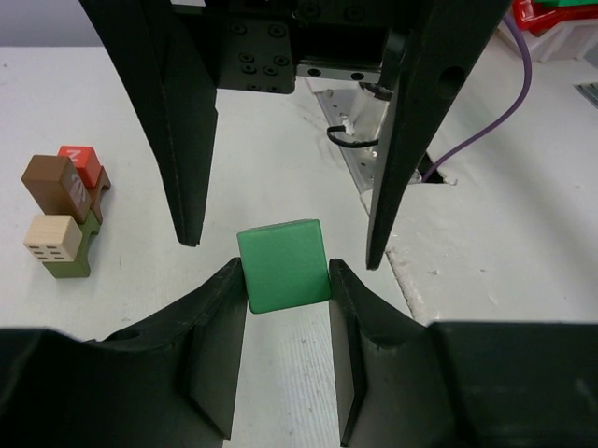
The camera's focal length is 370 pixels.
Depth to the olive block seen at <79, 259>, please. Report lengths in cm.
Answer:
32.6 cm.
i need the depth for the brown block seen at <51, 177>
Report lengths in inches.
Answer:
11.6 in.
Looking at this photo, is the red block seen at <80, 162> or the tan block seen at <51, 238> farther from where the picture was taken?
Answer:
The red block.
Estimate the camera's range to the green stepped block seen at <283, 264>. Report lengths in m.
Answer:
0.151 m.
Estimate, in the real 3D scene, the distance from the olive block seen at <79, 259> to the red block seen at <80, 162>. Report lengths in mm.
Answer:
94 mm.
